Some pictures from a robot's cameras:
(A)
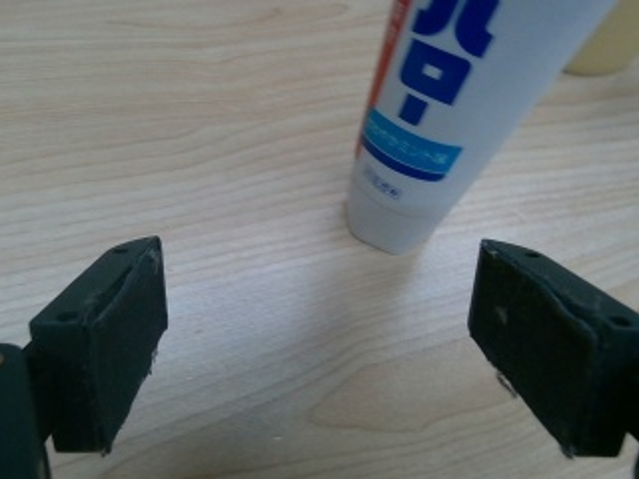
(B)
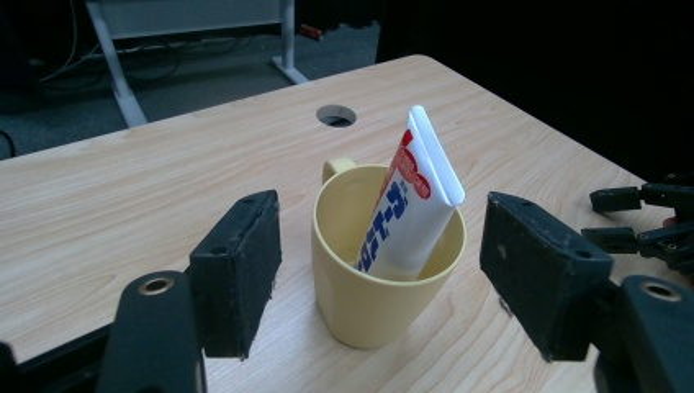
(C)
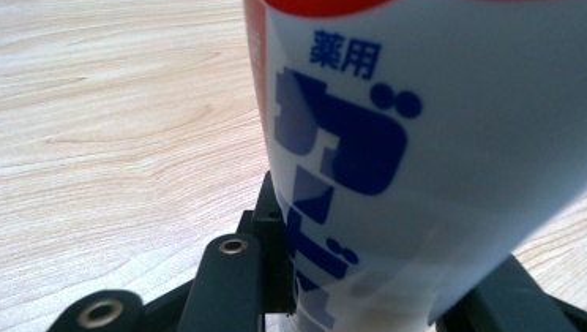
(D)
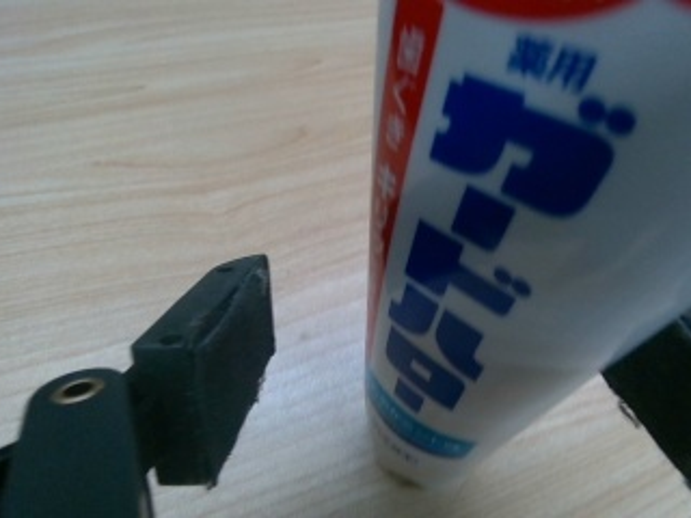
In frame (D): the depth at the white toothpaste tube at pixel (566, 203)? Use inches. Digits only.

2

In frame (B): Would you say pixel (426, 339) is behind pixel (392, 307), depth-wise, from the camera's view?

Yep.

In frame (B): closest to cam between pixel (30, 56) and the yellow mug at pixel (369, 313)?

yellow mug at pixel (369, 313)

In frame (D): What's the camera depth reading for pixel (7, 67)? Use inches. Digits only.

11

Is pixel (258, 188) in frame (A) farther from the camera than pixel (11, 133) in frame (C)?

Nope.

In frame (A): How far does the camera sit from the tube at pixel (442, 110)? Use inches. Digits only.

4

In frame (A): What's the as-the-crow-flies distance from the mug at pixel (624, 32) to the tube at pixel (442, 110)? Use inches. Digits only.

7

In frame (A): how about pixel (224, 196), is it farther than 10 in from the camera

Nope.

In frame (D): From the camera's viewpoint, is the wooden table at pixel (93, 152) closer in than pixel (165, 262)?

Nope.

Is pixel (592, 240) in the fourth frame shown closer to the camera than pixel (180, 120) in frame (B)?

Yep.

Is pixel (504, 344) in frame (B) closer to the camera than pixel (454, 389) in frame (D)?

Nope.

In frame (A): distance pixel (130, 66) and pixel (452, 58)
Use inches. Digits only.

7

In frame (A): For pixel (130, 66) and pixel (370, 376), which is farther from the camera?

pixel (130, 66)

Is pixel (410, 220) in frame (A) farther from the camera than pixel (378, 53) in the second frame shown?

Nope.

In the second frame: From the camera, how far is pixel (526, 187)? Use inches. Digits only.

15

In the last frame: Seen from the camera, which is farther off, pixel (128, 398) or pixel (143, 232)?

pixel (143, 232)

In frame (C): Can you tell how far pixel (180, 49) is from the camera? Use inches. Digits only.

11

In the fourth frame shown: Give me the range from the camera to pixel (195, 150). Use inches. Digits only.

9

